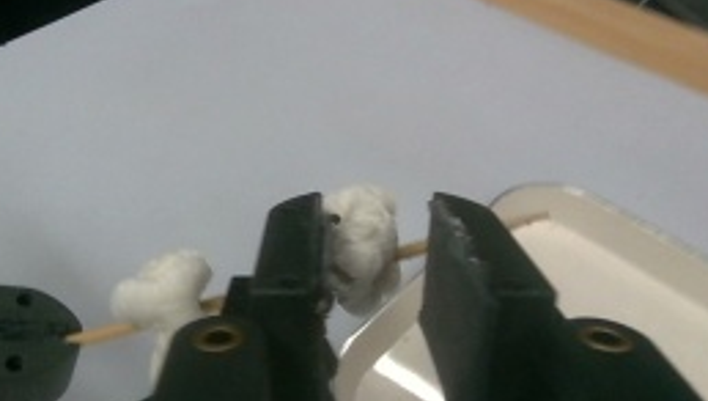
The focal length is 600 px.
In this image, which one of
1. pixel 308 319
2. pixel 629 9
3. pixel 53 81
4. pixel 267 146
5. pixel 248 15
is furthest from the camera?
pixel 629 9

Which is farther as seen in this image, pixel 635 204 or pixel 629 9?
pixel 629 9

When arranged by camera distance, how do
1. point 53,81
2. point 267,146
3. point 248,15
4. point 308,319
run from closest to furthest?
point 308,319 < point 267,146 < point 53,81 < point 248,15

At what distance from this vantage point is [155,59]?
365 mm

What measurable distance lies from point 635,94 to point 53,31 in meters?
0.362

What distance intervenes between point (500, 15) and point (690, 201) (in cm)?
17.4

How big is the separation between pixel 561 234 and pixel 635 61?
0.597ft

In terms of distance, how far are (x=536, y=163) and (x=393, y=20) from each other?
147mm

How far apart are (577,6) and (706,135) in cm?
15.9

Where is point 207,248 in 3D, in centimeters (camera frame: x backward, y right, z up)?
(-26.7, -6.7, -2.2)

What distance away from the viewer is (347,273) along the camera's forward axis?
0.096 m

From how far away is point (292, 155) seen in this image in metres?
0.307

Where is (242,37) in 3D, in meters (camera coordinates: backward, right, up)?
(-0.380, -0.072, 0.104)

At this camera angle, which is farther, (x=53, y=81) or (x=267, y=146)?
(x=53, y=81)

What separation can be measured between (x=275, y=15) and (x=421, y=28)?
0.097 meters

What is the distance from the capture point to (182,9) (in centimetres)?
40.2

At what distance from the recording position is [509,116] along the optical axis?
1.080 feet

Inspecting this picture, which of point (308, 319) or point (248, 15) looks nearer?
point (308, 319)

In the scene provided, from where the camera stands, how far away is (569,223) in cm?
27.0

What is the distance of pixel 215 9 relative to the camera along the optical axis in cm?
40.1

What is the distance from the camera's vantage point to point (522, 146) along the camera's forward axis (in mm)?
313

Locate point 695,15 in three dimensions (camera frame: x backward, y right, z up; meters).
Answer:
(-1.494, 0.821, 0.446)

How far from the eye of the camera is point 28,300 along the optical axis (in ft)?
0.369
